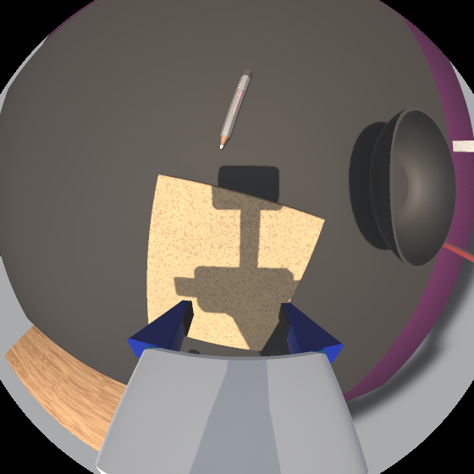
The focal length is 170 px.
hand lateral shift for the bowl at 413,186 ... 8.7 inches right
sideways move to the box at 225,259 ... 0.3 inches left
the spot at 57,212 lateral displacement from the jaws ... 10.4 inches left
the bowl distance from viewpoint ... 5.0 inches
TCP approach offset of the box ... 1.2 inches
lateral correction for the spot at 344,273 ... right
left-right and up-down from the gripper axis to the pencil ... 0.1 inches left, then 6.0 inches up
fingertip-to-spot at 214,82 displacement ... 0.8 inches left, then 7.3 inches up, then 2.4 inches forward
